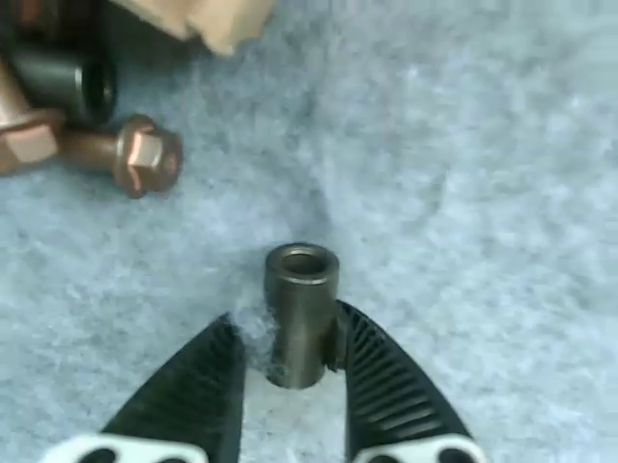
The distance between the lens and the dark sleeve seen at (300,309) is 10.4 centimetres.
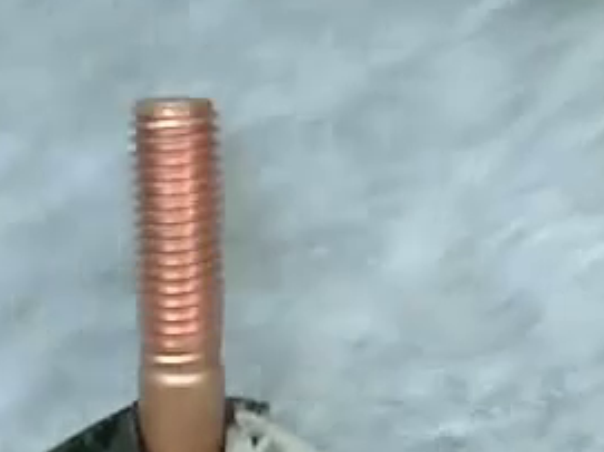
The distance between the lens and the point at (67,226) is 12.3 centimetres.
